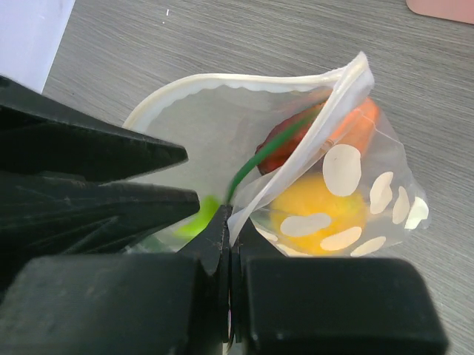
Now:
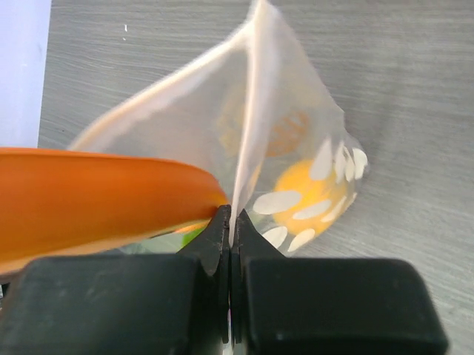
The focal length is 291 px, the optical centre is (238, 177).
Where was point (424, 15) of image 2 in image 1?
[446, 78]
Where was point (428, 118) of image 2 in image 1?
[432, 162]
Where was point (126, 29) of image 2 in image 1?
[167, 14]
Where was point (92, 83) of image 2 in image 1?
[117, 55]
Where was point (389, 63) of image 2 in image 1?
[410, 110]
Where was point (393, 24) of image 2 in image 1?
[420, 78]
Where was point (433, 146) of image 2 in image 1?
[431, 185]
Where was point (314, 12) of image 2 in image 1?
[355, 50]
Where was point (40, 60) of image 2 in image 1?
[62, 17]
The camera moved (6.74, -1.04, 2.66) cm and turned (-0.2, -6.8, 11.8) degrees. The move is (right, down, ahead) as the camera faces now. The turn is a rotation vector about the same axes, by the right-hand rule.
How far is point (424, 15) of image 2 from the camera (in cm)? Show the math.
Same point in image 1: (446, 78)
Lens distortion: small
With the camera's turn undone = (446, 78) rotated by (0.2, 6.8, -11.8) degrees = (475, 19)
Shift in x = 475 - 424 = 51 px
Pixels from centre = 475 - 238 = 237 px
Depth = (focal length * move right - pixels from centre * move ahead) / shift = (291 * 6.74 - 237 * 2.66) / 51 = (1961.34 - 630.42) / 51 = 1330.92 / 51 = 26.1 cm
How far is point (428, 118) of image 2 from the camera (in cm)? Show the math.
Same point in image 1: (432, 162)
Lens distortion: small
With the camera's turn undone = (432, 162) rotated by (0.2, 6.8, -11.8) degrees = (478, 113)
Shift in x = 478 - 428 = 50 px
Pixels from centre = 478 - 238 = 240 px
Depth = (focal length * move right - pixels from centre * move ahead) / shift = (291 * 6.74 - 240 * 2.66) / 50 = (1961.34 - 638.4) / 50 = 1322.94 / 50 = 26.5 cm
